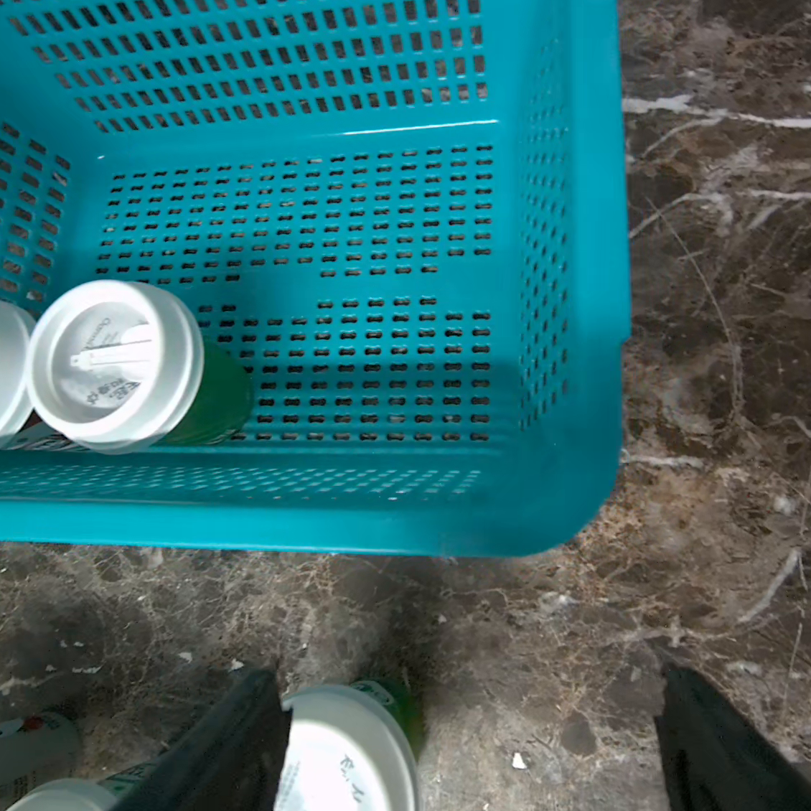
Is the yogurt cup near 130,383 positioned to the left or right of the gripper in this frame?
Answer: Left.
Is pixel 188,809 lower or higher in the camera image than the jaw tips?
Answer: Lower.
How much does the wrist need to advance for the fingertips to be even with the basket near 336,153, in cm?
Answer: Approximately 27.2 cm.
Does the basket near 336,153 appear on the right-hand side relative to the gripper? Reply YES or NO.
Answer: NO.
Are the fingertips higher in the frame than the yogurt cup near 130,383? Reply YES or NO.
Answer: NO.
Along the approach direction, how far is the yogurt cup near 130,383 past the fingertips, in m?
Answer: Approximately 0.129 m.
